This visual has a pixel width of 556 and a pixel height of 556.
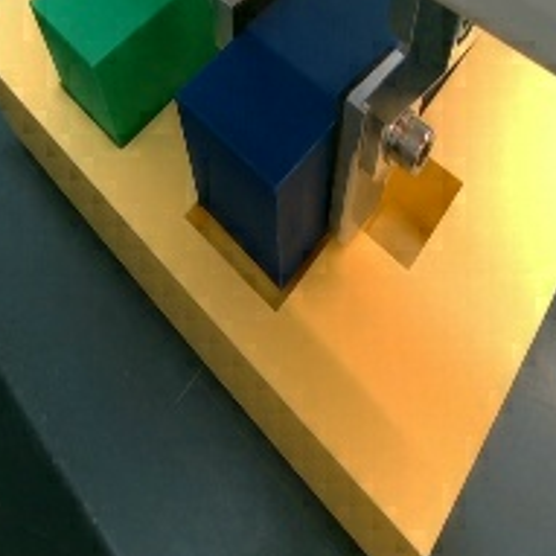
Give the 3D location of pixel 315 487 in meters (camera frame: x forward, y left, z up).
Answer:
(0.151, -0.012, -0.051)

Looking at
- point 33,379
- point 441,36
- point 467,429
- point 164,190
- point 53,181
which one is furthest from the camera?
point 53,181

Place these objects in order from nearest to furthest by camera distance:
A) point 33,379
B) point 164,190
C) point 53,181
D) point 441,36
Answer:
point 441,36 < point 164,190 < point 33,379 < point 53,181

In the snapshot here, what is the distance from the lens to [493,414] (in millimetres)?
119

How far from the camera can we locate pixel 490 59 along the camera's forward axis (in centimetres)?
17.0

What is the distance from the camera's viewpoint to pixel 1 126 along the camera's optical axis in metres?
0.237

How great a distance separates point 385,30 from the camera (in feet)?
0.405

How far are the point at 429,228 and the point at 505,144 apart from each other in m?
0.033

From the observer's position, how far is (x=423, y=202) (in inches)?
6.53

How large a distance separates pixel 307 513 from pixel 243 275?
0.068 meters

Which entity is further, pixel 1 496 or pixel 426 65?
pixel 1 496

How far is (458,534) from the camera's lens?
0.158m

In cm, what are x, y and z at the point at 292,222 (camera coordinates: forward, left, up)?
(12.0, -0.4, 1.1)

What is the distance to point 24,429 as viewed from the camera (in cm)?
17.0

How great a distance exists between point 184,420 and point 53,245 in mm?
91

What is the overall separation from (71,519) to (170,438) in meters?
0.038

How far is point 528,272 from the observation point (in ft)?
0.442

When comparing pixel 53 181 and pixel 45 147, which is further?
pixel 53 181

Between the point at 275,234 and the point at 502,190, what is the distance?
3.13 inches

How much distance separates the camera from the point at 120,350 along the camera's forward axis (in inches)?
7.32

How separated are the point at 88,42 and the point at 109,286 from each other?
3.28 inches

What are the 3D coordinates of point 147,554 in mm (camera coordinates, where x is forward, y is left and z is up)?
(157, 45, -71)

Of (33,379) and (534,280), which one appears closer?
(534,280)
